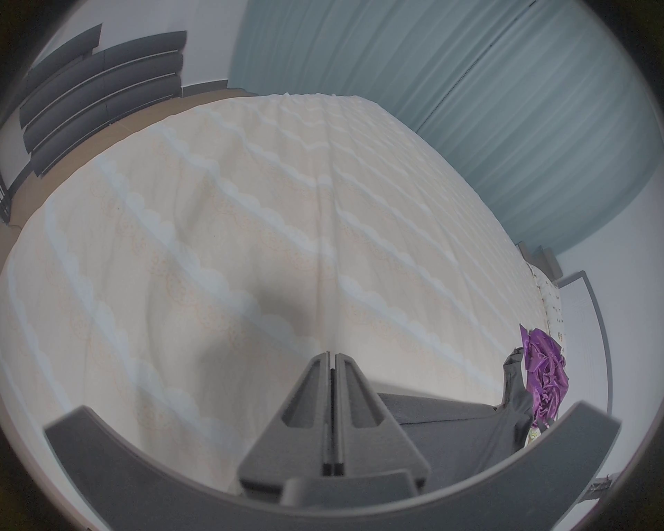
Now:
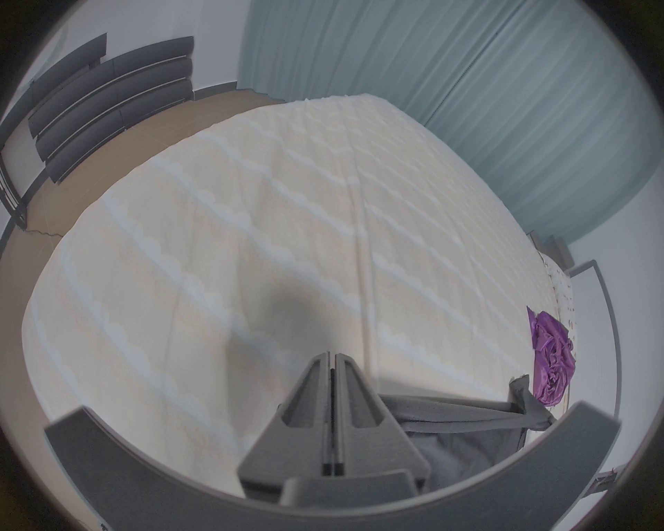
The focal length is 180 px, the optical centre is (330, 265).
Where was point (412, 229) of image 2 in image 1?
[397, 242]
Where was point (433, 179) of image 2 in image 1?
[423, 185]
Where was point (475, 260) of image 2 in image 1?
[469, 278]
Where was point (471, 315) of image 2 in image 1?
[464, 346]
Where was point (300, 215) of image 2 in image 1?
[246, 224]
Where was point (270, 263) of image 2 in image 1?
[195, 293]
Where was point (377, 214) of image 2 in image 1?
[353, 223]
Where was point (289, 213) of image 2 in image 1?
[232, 221]
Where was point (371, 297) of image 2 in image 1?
[336, 340]
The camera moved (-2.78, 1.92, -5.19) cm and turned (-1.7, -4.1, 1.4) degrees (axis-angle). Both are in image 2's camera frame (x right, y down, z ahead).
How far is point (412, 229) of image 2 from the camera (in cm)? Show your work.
Same point in image 1: (397, 242)
Lens distortion: small
With the camera's turn undone = (397, 242) rotated by (1.7, 4.1, -1.4) degrees = (412, 234)
Shift in y = 234 - 229 = 5 px, too small to triangulate
Depth by eye: about 26.0 cm
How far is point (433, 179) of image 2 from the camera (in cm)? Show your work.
Same point in image 1: (423, 185)
Lens distortion: too large to triangulate
Depth by eye: about 39.4 cm
